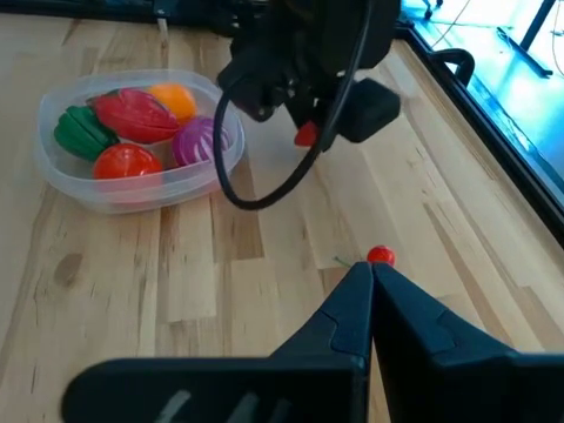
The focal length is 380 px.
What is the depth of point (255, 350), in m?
0.28
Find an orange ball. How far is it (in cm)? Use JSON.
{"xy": [175, 98], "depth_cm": 38.8}
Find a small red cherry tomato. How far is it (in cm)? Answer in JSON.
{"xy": [376, 252], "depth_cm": 35.5}
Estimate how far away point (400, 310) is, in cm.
7.5
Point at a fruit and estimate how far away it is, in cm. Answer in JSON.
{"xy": [85, 136], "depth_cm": 34.2}
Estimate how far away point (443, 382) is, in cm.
5.2
